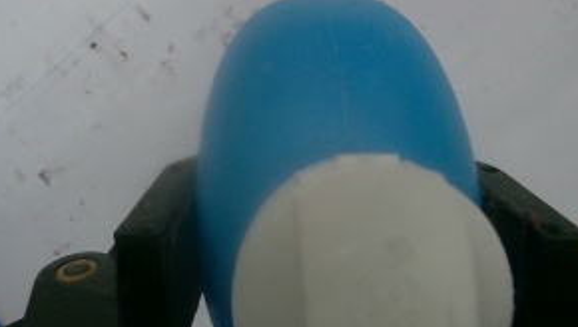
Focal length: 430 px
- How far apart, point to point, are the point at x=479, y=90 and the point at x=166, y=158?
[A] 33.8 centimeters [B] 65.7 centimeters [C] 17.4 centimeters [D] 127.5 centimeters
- C
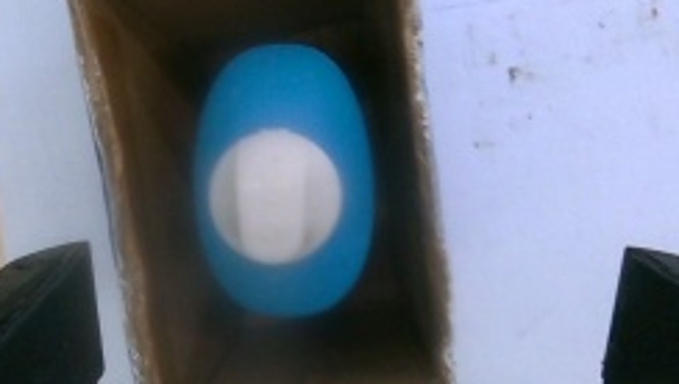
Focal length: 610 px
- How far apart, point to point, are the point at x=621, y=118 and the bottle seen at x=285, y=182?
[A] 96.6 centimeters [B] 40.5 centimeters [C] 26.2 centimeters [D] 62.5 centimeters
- C
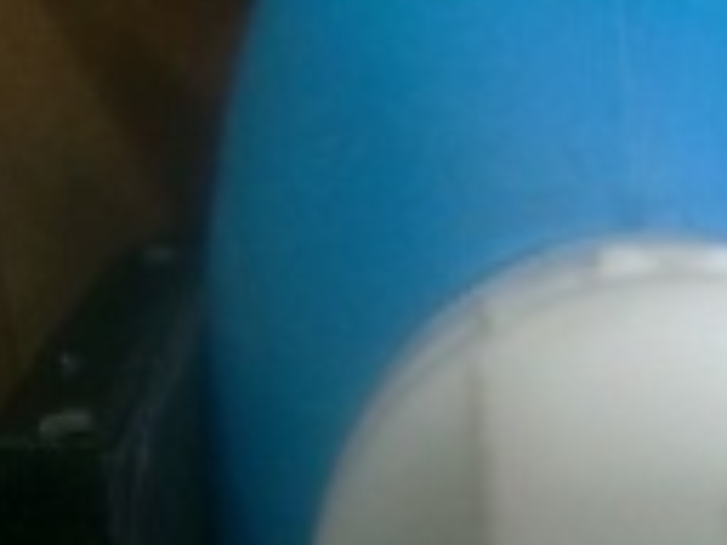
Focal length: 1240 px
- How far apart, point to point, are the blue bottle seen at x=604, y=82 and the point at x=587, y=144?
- 0.4 centimeters.
